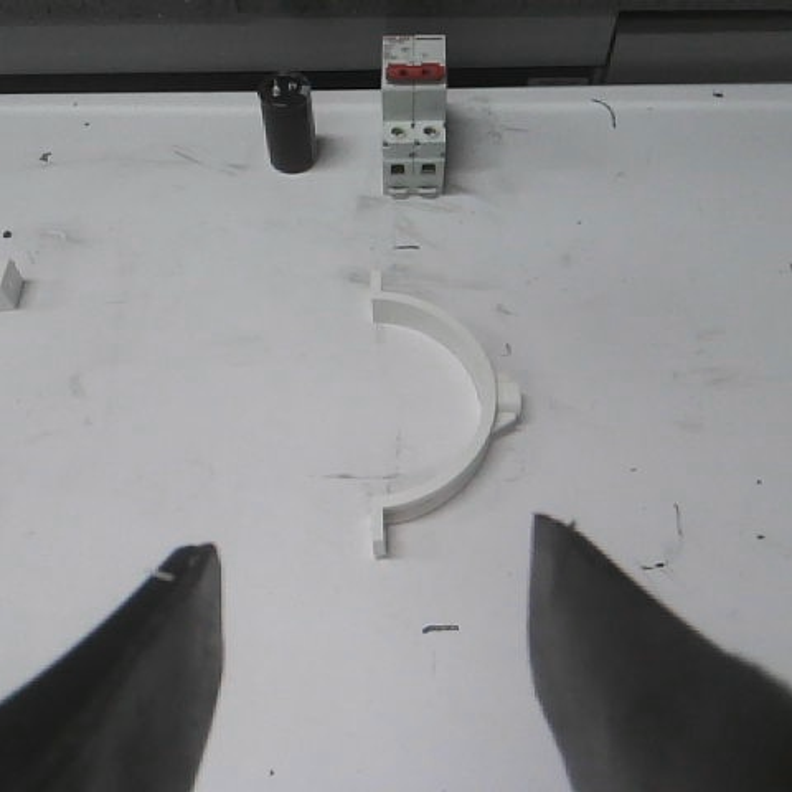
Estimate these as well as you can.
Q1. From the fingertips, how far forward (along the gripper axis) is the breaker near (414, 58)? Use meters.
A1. 0.375

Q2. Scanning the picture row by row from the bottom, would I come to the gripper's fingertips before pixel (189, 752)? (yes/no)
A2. No

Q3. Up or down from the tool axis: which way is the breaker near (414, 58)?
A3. up

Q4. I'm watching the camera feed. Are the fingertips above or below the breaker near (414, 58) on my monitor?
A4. Below

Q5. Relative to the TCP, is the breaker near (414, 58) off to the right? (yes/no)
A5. Yes

